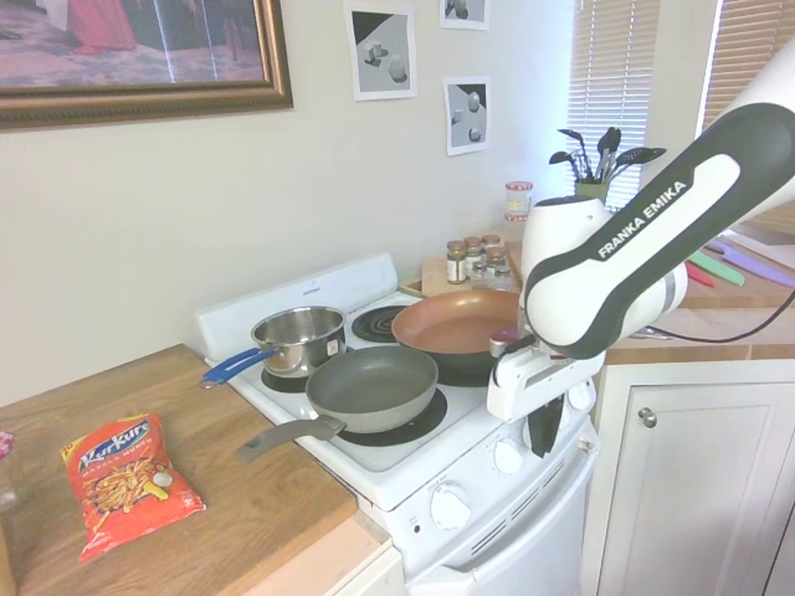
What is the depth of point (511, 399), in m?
0.565
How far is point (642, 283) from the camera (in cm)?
38.8
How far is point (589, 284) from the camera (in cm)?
41.5
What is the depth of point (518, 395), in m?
0.572
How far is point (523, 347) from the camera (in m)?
0.573
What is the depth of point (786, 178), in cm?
32.2
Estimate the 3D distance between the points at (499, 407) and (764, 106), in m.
0.379
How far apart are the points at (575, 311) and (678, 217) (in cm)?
10.9
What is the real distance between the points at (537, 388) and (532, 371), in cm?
2.9
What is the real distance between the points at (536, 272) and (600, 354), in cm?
26.3
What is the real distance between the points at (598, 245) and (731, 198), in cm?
9.8
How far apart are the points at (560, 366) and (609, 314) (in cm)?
21.8
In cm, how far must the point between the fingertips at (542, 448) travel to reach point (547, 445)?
2.0
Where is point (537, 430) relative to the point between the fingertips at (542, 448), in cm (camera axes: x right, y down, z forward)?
-1.3, -3.2, -2.3
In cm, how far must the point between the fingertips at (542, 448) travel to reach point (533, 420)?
5.6
